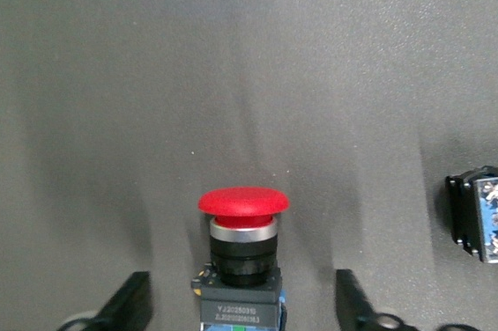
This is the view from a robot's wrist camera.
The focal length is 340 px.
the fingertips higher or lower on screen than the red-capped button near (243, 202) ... lower
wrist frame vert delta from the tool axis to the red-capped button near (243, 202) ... up 50 millimetres
